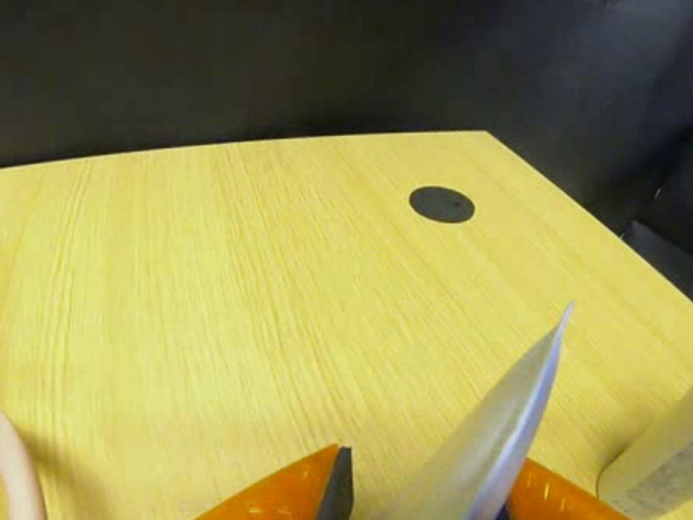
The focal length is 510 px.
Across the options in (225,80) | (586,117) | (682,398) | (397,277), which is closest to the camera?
(682,398)

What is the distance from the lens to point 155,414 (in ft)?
0.68

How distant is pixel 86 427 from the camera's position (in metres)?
0.19

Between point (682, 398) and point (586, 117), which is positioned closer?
point (682, 398)

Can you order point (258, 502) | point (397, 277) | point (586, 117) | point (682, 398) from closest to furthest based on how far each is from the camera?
point (258, 502) < point (682, 398) < point (397, 277) < point (586, 117)

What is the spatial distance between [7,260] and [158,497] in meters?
0.21

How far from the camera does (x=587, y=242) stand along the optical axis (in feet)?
1.15

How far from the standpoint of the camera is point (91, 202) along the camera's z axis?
33.2cm

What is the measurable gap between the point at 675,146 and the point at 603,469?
589mm

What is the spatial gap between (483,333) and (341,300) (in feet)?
0.27

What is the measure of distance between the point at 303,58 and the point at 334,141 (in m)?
0.09

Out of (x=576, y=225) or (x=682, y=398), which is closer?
(x=682, y=398)

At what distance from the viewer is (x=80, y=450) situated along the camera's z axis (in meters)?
0.18

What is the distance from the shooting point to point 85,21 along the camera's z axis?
297 millimetres

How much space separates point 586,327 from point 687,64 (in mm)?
489

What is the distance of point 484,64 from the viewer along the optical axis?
438 millimetres

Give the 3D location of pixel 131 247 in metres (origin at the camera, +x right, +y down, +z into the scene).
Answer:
(-0.139, -0.008, 0.298)

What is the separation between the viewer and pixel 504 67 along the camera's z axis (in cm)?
44.6

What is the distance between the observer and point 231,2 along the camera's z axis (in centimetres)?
32.8

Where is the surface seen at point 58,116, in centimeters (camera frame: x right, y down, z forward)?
(-24.5, -12.9, 34.6)

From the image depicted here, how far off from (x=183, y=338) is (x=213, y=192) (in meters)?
0.15

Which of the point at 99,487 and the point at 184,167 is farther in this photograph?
the point at 184,167

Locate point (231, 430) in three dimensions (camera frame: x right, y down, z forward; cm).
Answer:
(-5.3, 8.6, 20.6)
